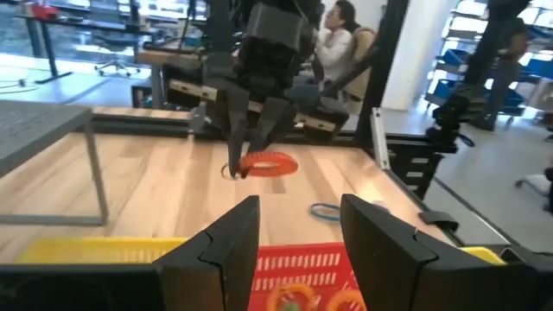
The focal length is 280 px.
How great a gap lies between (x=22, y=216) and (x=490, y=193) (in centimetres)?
288.3

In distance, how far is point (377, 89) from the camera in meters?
0.643

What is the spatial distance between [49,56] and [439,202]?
4945mm

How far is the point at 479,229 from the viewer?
185.8 cm

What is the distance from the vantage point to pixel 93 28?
365.1 cm

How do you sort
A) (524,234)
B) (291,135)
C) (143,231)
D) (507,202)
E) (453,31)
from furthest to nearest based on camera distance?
(453,31)
(507,202)
(524,234)
(291,135)
(143,231)

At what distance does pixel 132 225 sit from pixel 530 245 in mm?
2307

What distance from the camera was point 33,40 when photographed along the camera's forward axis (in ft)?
12.142

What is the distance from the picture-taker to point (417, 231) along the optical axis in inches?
2.91

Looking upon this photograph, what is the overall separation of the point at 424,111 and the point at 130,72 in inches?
169.75

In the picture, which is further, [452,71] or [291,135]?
[452,71]

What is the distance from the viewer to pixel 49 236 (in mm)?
332

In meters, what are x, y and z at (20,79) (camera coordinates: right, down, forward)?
(-3.284, -1.008, 3.525)

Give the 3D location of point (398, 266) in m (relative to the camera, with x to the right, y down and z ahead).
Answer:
(0.029, 0.026, 0.066)

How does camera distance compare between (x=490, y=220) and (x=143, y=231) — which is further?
(x=490, y=220)

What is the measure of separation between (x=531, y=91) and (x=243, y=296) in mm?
5758

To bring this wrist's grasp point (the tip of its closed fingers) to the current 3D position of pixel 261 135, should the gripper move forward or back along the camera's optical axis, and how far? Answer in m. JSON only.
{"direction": "forward", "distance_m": 0.145}

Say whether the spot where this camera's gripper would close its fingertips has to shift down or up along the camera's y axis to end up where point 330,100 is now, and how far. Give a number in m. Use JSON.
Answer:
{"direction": "up", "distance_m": 0.076}

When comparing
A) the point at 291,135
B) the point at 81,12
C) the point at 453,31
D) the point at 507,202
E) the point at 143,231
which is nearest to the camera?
the point at 143,231

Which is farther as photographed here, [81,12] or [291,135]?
[81,12]

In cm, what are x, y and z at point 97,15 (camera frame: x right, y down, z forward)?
(-233.3, -183.3, 356.4)

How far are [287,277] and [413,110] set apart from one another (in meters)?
4.428

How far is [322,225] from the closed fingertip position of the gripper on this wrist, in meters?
0.319

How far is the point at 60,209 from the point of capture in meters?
0.376

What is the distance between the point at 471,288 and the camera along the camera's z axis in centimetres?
4.5

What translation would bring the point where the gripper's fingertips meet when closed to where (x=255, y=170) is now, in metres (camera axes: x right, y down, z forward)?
(-0.029, -0.009, 0.127)

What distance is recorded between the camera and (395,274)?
6.7 cm
